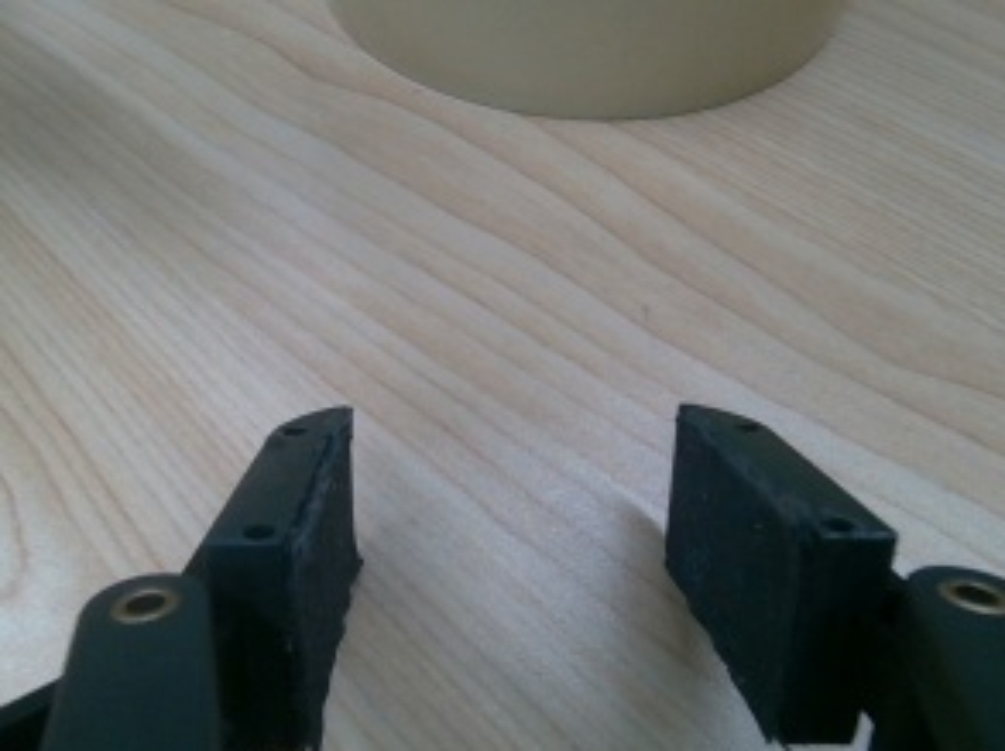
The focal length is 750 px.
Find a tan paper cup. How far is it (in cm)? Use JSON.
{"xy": [567, 60], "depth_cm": 14.8}
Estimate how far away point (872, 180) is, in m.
0.150
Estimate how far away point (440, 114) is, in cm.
16.0
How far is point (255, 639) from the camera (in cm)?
6.6
